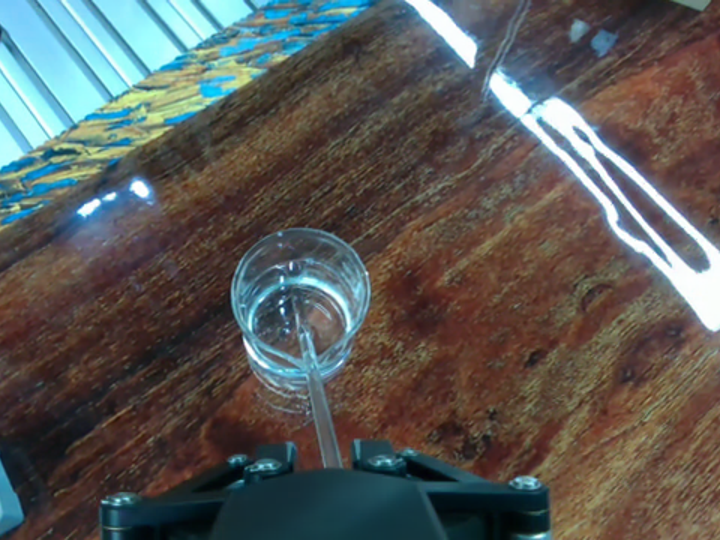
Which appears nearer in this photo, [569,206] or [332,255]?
[332,255]

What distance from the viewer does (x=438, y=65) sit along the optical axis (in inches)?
24.68

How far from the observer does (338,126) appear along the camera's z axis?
592 millimetres

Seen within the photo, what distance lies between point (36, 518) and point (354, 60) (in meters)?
0.451

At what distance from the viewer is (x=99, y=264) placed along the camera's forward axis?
522mm

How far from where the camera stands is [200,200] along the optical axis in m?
0.551

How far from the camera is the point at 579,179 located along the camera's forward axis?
593 millimetres

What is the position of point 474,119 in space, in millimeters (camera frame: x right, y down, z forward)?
(101, -133, 607)

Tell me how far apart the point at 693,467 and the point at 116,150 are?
514 millimetres

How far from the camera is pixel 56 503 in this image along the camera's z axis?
1.491ft

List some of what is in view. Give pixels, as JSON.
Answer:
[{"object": "rod", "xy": [323, 405]}]

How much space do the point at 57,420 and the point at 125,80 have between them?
29.7 cm

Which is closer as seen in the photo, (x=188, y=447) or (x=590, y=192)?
(x=188, y=447)

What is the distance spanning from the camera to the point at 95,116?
1.879 feet

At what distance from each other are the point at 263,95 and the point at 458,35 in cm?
19.4

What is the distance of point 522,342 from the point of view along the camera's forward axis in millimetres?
532

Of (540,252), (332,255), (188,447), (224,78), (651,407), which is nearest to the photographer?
(332,255)

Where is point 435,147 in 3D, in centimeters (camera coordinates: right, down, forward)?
(6.6, -10.6, 59.3)
